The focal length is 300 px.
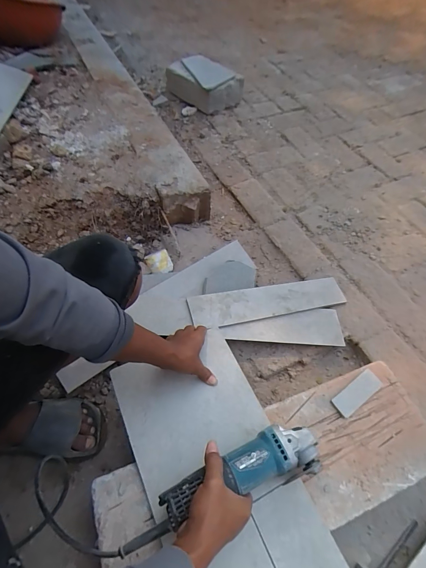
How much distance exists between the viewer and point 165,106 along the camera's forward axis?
1.401 meters

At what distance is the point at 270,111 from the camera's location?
138.1 centimetres

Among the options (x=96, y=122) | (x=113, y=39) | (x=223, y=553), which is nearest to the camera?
(x=223, y=553)

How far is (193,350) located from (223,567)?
30.4cm

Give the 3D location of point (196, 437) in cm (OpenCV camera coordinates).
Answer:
(-2.9, 26.6, 52.3)

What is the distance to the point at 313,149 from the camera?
47.56 inches

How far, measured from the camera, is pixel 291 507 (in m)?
0.475

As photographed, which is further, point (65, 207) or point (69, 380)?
point (65, 207)

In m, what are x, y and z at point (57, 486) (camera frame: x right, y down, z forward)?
(-0.287, 0.376, 0.560)

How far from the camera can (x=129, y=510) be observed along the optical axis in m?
0.466

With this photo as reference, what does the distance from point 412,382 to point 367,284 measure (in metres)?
0.261

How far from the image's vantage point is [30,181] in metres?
0.852

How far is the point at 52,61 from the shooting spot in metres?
1.336

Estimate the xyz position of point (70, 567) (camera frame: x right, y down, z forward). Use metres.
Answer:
(-0.235, 0.466, 0.496)

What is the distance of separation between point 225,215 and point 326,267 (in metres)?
0.368

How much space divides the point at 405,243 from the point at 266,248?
42.0 centimetres

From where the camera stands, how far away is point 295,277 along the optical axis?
0.843 meters

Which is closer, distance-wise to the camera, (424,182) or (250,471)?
(250,471)

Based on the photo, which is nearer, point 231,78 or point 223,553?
point 223,553

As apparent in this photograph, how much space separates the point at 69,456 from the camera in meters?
0.561

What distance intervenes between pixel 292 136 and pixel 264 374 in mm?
1010

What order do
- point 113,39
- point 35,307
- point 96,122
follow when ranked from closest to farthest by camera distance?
point 35,307 < point 96,122 < point 113,39

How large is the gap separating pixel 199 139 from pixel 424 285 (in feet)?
3.277
